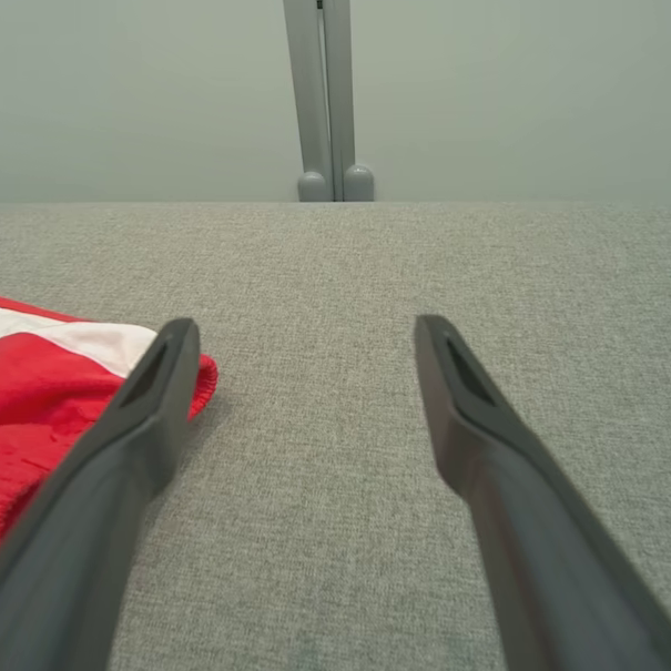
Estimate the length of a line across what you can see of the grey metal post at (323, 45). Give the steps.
Real size ~ 7.0 cm
Endpoints: (288, 49), (351, 43)
Size in the image = sqrt((351 - 288)**2 + (49 - 43)**2) = 63 px
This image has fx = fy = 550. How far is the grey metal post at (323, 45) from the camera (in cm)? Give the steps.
Distance from the camera = focal length * real size / size in the image = 550 * 7.0 / 63 = 61.1 cm
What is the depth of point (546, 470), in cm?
7.3
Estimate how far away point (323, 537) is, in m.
0.19
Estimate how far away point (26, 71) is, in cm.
67.4
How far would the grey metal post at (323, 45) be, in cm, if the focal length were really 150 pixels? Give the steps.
Distance from the camera = focal length * real size / size in the image = 150 * 7.0 / 63 = 16.7 cm
